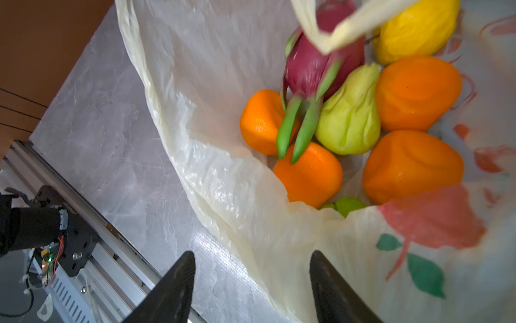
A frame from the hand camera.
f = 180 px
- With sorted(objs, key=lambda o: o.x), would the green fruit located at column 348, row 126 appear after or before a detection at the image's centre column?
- After.
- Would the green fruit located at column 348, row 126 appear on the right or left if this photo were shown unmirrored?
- Right.
